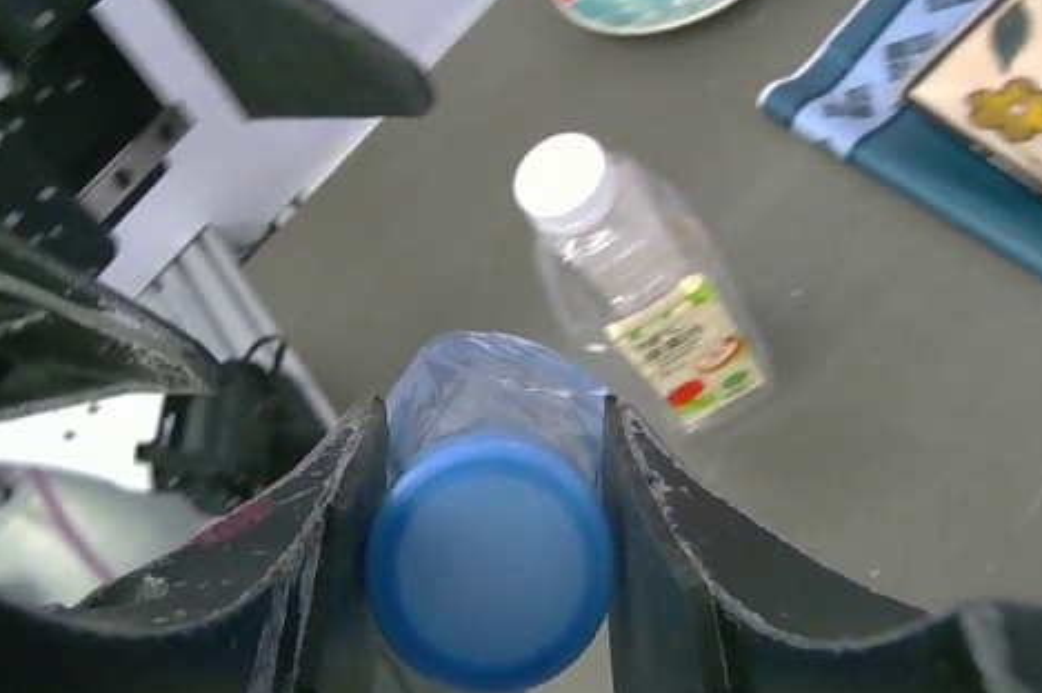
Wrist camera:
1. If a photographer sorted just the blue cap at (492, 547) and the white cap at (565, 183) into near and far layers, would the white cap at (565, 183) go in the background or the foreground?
The background.
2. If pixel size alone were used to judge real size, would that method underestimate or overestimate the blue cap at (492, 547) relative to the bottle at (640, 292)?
Overestimate.
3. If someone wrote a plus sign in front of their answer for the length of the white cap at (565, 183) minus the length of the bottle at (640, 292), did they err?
Yes.
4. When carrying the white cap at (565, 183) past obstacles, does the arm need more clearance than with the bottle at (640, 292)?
No.
